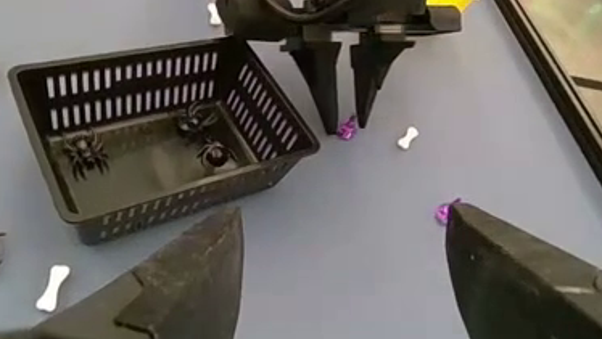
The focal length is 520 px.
- So how far is pixel (535, 256) from the hat at (345, 130)?
- approx. 34.1cm
- The hat at (345, 130) — depth?
- approx. 41.8cm
- Where along the depth axis is pixel (208, 105), counting from the camera?
- approx. 38.7cm
- I need to know which of pixel (535, 256) and pixel (560, 42) is farther from the camera.
- pixel (560, 42)
- Please report the distance between the lens and pixel (319, 105).
- approx. 40.0cm
